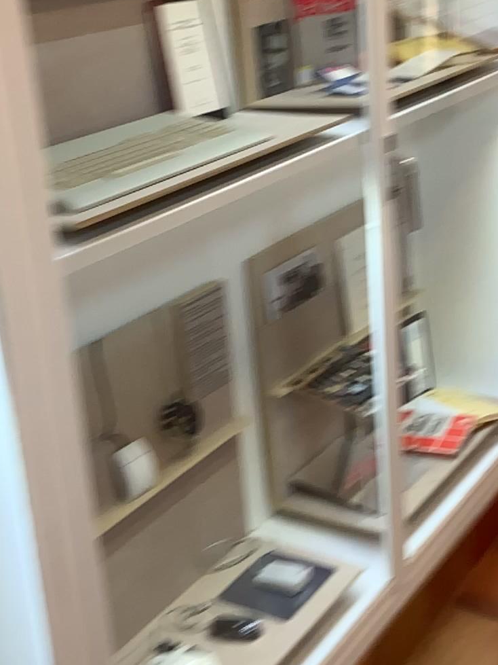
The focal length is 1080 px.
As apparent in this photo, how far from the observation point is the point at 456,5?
2.69m

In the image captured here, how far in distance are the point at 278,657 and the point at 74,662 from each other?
0.70 meters

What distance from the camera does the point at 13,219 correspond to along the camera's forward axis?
1244 millimetres

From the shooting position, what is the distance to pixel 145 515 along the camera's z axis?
7.14ft

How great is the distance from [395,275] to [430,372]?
96 centimetres

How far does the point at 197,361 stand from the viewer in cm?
231

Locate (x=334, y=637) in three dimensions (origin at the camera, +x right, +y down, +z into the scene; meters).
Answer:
(0.17, 0.60, 2.20)

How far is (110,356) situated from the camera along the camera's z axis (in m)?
2.03

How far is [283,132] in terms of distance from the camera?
73.8 inches

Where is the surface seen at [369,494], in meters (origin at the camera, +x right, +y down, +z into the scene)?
(0.28, 0.37, 2.50)

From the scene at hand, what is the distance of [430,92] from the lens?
8.00 ft

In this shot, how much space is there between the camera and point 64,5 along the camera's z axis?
1700 millimetres

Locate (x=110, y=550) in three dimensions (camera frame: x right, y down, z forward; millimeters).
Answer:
(-257, 403, 2066)

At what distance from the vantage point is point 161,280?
174 centimetres
